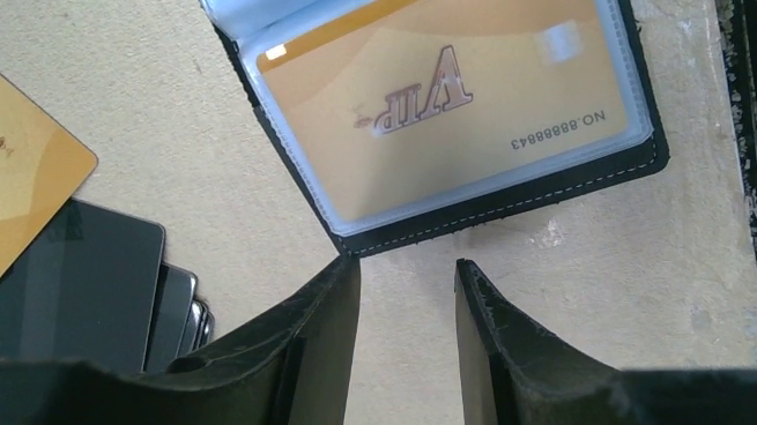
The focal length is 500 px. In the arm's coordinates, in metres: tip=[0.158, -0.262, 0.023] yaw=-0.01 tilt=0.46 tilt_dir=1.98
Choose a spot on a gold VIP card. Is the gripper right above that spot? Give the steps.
Gold VIP card: at (444, 90)
Spot straight below the gripper: (415, 246)
Gap right in the image: about 0.009 m
Gap up in the image: about 0.052 m
Image right, in the arm's axes = (cos(yaw), sin(yaw)) = (cos(-0.01), sin(-0.01)) = (1.000, -0.010)
Image up, in the arm's axes = (-sin(yaw), cos(yaw)) = (0.010, 1.000)
Move = gap right * image right + gap up * image up = 0.009 * (1.000, -0.010) + 0.052 * (0.010, 1.000) = (0.010, 0.052) m
Target = tip + move = (0.158, -0.262) + (0.010, 0.052) = (0.168, -0.210) m
Distance to move = sqrt(0.010^2 + 0.052^2) = 0.053 m
Lined up (within 0.02 m)? 0.053 >= 0.02, so no
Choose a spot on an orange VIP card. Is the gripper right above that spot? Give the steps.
Orange VIP card: at (15, 164)
Spot straight below the gripper: (415, 246)
Gap right in the image: about -0.137 m
Gap up in the image: about 0.019 m
Image right, in the arm's axes = (cos(yaw), sin(yaw)) = (cos(-0.01), sin(-0.01)) = (1.000, -0.010)
Image up, in the arm's axes = (-sin(yaw), cos(yaw)) = (0.010, 1.000)
Move = gap right * image right + gap up * image up = -0.137 * (1.000, -0.010) + 0.019 * (0.010, 1.000) = (-0.137, 0.020) m
Target = tip + move = (0.158, -0.262) + (-0.137, 0.020) = (0.021, -0.242) m
Distance to move = sqrt((-0.137)^2 + 0.020^2) = 0.138 m
Lined up (within 0.02 m)? 0.138 >= 0.02, so no
